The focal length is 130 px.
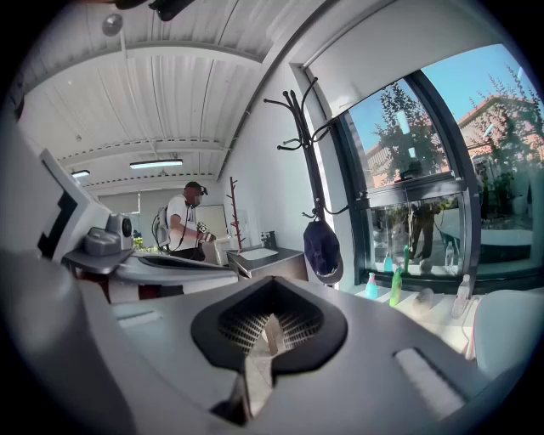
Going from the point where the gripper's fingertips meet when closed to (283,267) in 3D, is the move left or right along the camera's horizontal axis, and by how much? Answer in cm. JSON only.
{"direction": "right", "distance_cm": 7.7}

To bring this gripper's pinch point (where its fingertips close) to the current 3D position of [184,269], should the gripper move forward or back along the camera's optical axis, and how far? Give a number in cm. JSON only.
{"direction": "back", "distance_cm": 2.5}

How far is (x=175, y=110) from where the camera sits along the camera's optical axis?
138.5cm

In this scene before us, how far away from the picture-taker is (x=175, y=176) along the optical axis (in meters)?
3.58

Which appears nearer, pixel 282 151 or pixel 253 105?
pixel 282 151

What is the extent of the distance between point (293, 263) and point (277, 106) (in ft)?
4.91

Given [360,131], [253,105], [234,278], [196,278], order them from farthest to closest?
[253,105] → [360,131] → [234,278] → [196,278]

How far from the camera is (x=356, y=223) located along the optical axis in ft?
2.81

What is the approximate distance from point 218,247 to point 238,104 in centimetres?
280.4

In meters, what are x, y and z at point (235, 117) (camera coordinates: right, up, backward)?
(-0.665, 1.683, -1.853)

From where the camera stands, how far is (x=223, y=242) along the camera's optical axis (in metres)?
2.54

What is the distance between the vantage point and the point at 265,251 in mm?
1212

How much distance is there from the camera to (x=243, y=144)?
6.448 feet

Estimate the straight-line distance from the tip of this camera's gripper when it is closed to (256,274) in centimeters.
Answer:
74.3

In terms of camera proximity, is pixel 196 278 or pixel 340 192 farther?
pixel 340 192

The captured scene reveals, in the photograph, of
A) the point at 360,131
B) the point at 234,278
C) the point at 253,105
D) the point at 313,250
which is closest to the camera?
the point at 234,278

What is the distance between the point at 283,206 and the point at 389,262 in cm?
99.7

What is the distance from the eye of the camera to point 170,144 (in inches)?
79.45

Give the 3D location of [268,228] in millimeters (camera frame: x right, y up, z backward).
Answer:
(-62, -148, -1458)

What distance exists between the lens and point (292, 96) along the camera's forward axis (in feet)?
1.84

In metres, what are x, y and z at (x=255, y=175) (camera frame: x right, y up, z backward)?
(-0.239, 0.523, -1.637)

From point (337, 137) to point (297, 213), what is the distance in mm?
704

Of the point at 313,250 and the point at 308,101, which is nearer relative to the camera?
the point at 313,250

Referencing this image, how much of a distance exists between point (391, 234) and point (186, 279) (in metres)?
1.14

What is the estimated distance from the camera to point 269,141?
129.4cm

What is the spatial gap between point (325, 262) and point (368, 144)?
88.3cm

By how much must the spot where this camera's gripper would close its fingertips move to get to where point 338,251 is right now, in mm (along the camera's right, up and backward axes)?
(240, -75, -316)
